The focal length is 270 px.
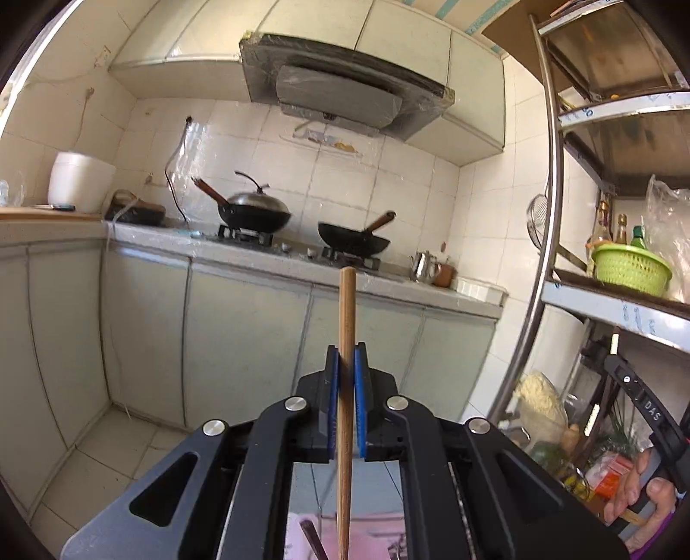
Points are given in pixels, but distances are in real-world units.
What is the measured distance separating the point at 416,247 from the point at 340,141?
2.366ft

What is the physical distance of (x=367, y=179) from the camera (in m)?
1.343

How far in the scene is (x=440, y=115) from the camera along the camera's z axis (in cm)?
96.4

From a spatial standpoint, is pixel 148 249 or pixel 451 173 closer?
pixel 148 249

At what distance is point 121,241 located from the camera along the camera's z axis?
2.081ft

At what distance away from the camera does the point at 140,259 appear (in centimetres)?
66.4

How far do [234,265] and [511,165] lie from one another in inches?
49.60

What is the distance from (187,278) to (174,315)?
0.435 ft

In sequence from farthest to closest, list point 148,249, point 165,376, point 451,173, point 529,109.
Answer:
point 451,173 > point 529,109 > point 165,376 > point 148,249

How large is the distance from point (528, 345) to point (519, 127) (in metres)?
1.133

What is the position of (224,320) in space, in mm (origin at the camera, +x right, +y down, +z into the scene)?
(-379, 112, 757)

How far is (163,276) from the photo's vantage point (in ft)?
2.273

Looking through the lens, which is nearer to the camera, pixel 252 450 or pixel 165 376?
pixel 252 450

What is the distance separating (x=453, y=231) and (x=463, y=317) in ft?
2.259

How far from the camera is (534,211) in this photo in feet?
1.506

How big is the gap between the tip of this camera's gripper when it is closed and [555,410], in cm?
54.0

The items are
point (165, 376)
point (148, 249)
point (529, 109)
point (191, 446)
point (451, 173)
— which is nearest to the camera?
point (191, 446)

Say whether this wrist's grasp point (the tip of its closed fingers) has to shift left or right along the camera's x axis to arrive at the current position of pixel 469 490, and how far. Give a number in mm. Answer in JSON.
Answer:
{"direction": "right", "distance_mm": 35}

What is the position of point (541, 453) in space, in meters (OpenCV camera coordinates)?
(0.381, 0.332, 0.331)

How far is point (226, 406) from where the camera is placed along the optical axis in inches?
31.61

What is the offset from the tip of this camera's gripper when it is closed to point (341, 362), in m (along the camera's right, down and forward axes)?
(-0.002, 0.000, -0.017)

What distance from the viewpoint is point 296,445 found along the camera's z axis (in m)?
0.067

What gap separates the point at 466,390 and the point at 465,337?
269 mm

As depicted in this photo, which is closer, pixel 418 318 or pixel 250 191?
pixel 418 318

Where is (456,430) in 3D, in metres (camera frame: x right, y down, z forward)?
(0.036, 0.048, 0.072)

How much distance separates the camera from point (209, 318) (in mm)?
746

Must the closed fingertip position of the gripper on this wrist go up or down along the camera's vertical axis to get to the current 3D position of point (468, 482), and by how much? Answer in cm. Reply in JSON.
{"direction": "down", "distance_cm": 2.2}
